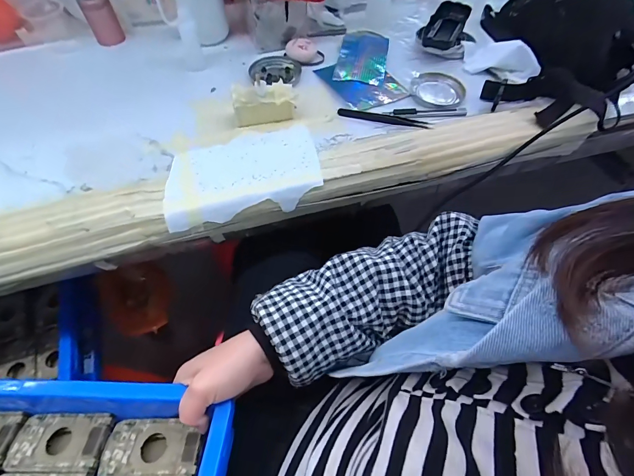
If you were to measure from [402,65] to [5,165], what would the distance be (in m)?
0.568

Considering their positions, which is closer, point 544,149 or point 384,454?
point 384,454

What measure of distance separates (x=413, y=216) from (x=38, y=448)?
22.56 inches

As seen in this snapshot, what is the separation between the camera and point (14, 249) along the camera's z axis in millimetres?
346

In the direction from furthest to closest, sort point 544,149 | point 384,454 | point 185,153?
point 544,149, point 185,153, point 384,454

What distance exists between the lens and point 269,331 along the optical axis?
298 mm

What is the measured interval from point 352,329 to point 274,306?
0.077 m

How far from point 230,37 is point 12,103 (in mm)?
350

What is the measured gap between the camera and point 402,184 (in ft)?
1.440

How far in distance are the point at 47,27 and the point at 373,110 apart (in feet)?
1.770

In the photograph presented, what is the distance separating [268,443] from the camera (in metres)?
0.332

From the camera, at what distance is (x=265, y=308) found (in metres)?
0.314

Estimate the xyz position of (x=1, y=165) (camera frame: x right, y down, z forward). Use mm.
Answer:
(-385, -88, 410)

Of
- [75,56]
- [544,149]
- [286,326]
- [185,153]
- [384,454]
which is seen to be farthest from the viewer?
[75,56]

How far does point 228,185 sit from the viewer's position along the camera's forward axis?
1.302 feet

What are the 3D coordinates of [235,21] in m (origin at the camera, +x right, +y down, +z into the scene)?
(-0.145, -0.389, 0.602)

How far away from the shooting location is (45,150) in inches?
17.02

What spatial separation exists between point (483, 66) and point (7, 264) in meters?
0.680

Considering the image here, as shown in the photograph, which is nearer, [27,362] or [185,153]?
[185,153]

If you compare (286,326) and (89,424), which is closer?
(286,326)

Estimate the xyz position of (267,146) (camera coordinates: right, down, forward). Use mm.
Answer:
(-64, -118, 434)

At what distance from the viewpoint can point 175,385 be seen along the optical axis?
0.307 meters

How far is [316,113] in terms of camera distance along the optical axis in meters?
0.470
